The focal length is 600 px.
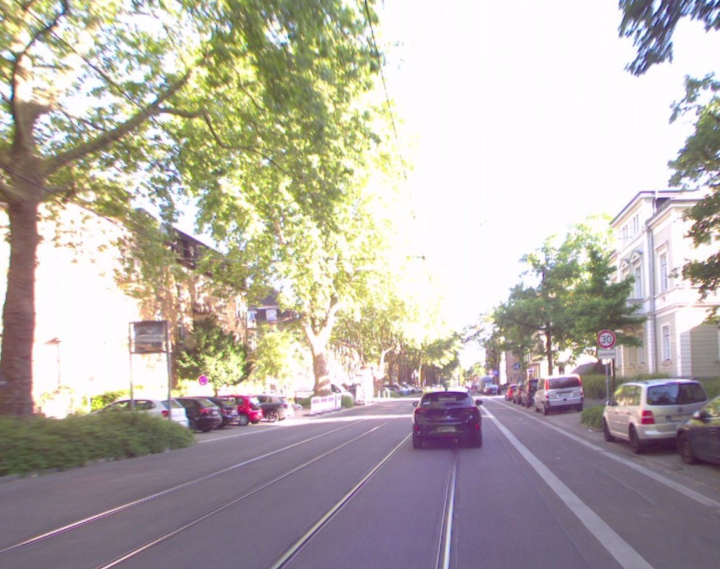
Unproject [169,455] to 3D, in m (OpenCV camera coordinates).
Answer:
(-4.89, 4.52, 16.25)

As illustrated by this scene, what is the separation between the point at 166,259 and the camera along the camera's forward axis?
83.6 ft

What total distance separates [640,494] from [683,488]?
0.96 meters

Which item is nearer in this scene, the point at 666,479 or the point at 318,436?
the point at 666,479

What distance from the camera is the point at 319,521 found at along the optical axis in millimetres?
6841

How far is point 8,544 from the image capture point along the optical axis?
21.9 ft

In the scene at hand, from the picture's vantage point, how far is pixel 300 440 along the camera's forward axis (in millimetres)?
18466

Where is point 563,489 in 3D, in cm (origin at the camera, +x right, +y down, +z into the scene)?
(296, 290, 794)

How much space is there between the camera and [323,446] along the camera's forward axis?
15825 millimetres

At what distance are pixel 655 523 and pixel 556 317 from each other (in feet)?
92.2

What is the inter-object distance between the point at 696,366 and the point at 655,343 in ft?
13.1

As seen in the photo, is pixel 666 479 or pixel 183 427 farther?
pixel 183 427

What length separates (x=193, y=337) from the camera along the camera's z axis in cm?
4891

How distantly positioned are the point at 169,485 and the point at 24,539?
3580 millimetres

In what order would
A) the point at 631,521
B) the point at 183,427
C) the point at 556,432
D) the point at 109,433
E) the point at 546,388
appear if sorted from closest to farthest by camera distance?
1. the point at 631,521
2. the point at 109,433
3. the point at 556,432
4. the point at 183,427
5. the point at 546,388

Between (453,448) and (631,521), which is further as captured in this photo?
(453,448)

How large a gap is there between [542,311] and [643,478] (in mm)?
24535

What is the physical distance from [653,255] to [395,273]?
19355 millimetres

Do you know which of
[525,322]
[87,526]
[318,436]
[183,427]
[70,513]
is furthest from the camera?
[525,322]

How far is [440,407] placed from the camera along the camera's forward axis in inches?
531

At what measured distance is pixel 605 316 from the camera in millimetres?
19246

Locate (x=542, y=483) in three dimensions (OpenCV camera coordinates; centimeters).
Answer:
(284, 299, 854)

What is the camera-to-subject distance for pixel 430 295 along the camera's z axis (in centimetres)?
7424
